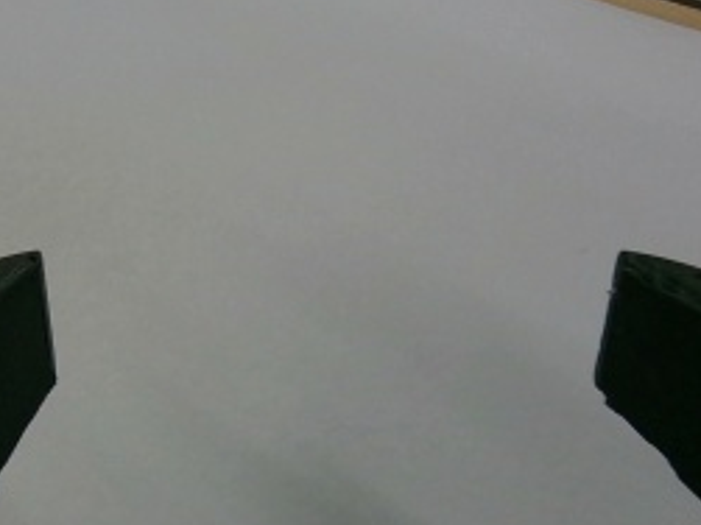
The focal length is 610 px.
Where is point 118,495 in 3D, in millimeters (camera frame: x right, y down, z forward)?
(-53, 53, 134)

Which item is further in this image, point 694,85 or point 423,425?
point 694,85

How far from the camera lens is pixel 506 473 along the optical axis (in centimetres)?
15.4

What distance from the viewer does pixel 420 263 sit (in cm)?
19.9

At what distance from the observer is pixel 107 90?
244 mm

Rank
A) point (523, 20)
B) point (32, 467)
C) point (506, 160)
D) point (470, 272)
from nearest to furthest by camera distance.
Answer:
point (32, 467) → point (470, 272) → point (506, 160) → point (523, 20)

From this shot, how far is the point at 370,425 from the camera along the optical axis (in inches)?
6.17

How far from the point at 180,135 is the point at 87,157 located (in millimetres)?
36

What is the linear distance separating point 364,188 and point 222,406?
10.1 cm

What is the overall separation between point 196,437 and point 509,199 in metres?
0.141

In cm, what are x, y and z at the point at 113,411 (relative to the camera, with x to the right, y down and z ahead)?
(-6.0, 3.8, 14.8)

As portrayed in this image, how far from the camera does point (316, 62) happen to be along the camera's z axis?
28.1 cm

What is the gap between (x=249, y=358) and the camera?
0.541 feet

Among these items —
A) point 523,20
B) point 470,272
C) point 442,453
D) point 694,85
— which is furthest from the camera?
point 523,20

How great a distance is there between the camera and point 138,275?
0.585 ft

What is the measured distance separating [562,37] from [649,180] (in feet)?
0.387

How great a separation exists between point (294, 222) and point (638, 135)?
0.522 feet

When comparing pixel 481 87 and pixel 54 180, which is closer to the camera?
pixel 54 180

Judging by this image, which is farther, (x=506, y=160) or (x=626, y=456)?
(x=506, y=160)

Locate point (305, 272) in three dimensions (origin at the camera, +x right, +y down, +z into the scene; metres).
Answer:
(-0.014, 0.003, 0.189)

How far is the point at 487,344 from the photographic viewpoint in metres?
0.180

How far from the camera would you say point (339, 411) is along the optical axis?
158 mm

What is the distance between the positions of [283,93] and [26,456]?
17.8 centimetres
